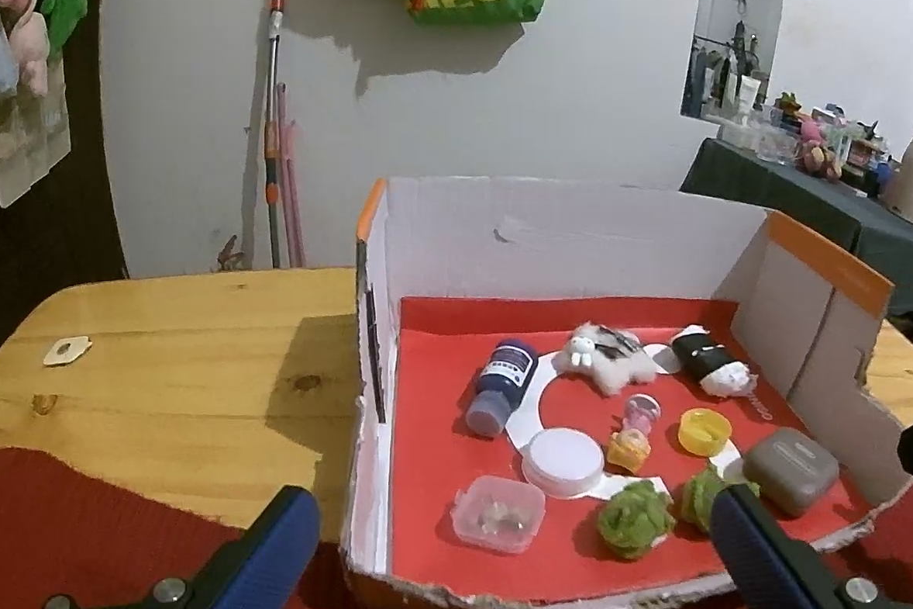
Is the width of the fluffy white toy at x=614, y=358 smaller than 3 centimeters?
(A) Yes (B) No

(B) No

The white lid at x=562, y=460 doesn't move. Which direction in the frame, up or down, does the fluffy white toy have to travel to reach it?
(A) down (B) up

(A) down

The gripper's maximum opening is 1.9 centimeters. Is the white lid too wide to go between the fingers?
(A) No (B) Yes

(B) Yes

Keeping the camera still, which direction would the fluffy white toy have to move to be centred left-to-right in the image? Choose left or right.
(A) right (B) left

(B) left

